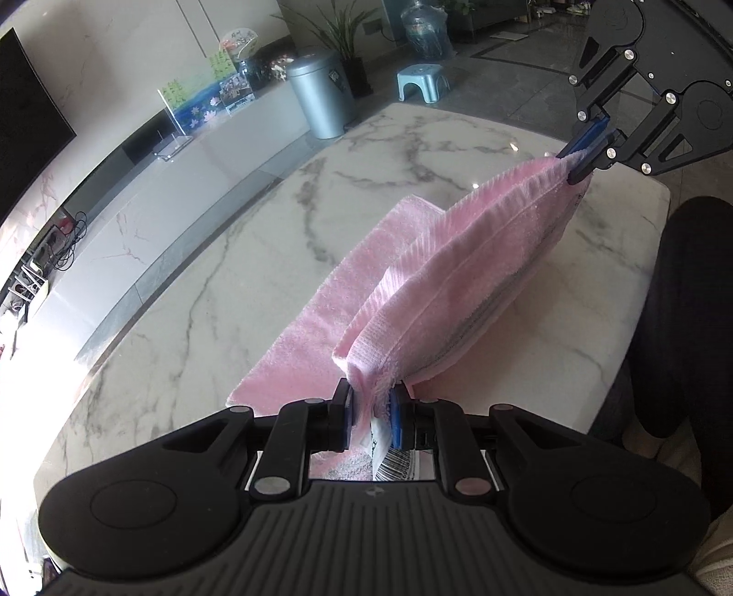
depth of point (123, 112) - 102.8 centimeters
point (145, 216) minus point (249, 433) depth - 109.1 centimeters
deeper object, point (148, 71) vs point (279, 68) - point (279, 68)
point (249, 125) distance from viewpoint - 131.8 centimeters
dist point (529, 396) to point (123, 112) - 173.5 centimeters
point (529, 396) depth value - 27.8 centimeters
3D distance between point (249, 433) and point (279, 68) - 175.8 centimeters
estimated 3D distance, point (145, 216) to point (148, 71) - 69.0 centimeters
